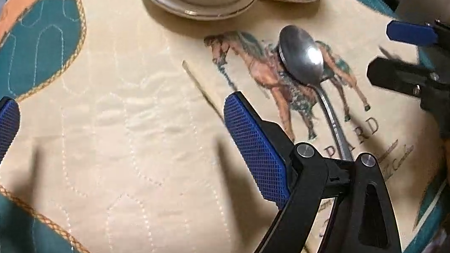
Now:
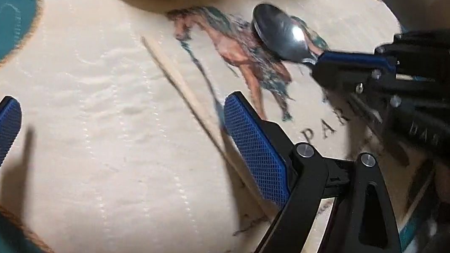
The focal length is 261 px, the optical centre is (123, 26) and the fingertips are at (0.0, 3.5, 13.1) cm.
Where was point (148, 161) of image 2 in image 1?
[187, 176]
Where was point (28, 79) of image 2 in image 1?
[74, 98]
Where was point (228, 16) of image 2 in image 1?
[260, 41]
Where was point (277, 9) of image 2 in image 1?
[305, 34]
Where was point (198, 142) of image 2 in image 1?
[233, 160]
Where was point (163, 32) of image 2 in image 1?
[201, 56]
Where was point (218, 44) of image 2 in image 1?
[251, 68]
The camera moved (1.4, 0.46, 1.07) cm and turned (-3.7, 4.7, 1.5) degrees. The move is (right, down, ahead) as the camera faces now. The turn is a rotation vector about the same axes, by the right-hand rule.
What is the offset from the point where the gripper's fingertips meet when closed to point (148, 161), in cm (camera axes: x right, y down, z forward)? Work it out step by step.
Match in image 1: (187, 176)
Lens distortion: too large to triangulate
Estimated depth ≈ 11.4 cm
Right of the camera ≈ 1.2 cm
Down from the camera ≈ 6.5 cm
From the fingertips = (right, down, depth) - fingertips = (1.2, 6.5, 11.4) - (0.0, 3.5, 13.1) = (1.2, 3.0, -1.7) cm
Would the fingertips close on that exact spot? no
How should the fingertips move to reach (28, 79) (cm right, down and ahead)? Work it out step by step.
Match in image 1: (74, 98)
Lens distortion: too large to triangulate
Estimated depth ≈ 14.5 cm
Right of the camera ≈ -5.6 cm
Down from the camera ≈ 3.2 cm
From the fingertips = (right, down, depth) - fingertips = (-5.6, 3.2, 14.5) - (0.0, 3.5, 13.1) = (-5.6, -0.3, 1.4) cm
Would the fingertips close on that exact spot? no
